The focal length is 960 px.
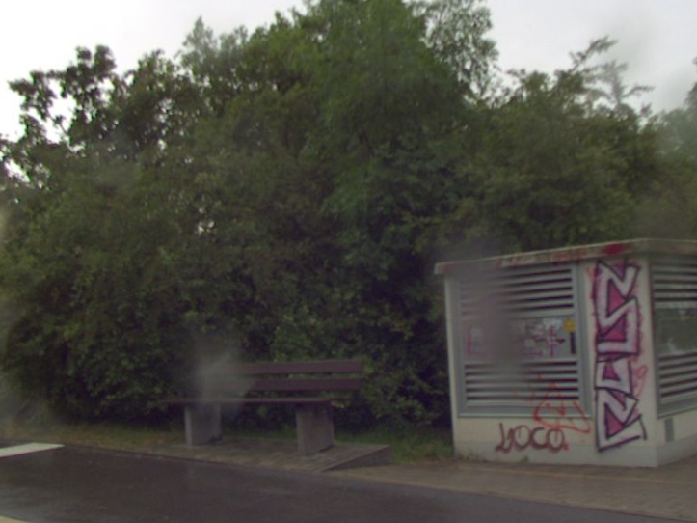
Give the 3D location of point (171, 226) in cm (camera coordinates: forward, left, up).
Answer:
(1038, 193, 37)

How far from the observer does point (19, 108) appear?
1354 centimetres

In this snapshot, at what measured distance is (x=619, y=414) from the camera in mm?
8218

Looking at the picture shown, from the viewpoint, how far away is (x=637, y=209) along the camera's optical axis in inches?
432

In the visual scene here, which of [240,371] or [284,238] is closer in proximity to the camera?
[240,371]

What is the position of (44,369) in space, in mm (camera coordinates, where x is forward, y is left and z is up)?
(11045, 3550, -1214)

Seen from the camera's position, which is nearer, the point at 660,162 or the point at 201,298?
the point at 201,298

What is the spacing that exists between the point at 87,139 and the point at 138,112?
0.91 m

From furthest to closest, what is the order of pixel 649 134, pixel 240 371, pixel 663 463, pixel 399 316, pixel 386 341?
pixel 649 134
pixel 386 341
pixel 399 316
pixel 240 371
pixel 663 463

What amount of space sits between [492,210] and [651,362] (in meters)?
3.11

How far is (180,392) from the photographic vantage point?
33.3 ft

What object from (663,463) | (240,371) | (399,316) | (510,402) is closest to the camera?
(663,463)

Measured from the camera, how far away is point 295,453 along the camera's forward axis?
322 inches

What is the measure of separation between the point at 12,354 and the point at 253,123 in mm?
5332

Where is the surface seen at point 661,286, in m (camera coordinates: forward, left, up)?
(8.25, -2.64, -0.20)

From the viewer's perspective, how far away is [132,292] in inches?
407

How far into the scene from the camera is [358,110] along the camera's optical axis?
12.0 metres

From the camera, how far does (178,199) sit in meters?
10.7

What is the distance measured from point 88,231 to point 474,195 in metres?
4.20

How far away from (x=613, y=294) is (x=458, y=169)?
139 inches

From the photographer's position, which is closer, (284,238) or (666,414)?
(666,414)

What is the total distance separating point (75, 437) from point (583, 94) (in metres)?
6.33

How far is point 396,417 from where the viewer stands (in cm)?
1101
